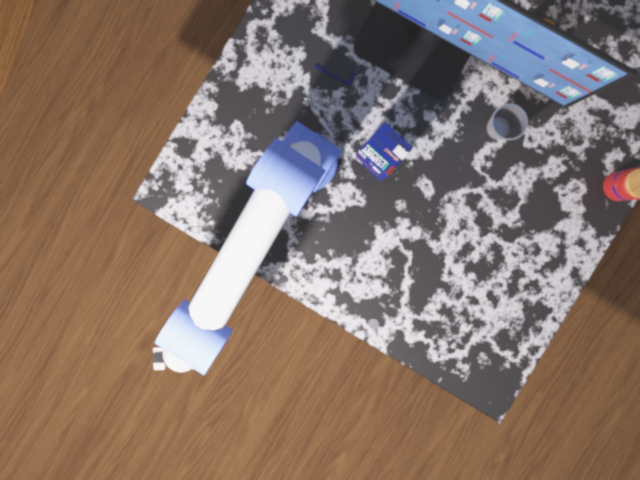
The range from the camera to the box at (383, 152) is 1.69 m.
The direct distance between the cup at (507, 123) and the monitor at (487, 40) works out to 0.32 m.
The camera is separated from the monitor at (487, 40) by 1.61 m.
Looking at the spot at pixel (565, 24) and the spot at pixel (421, 454), the one further back is the spot at pixel (421, 454).
The depth of the cup at (507, 123) is 1.90 m.
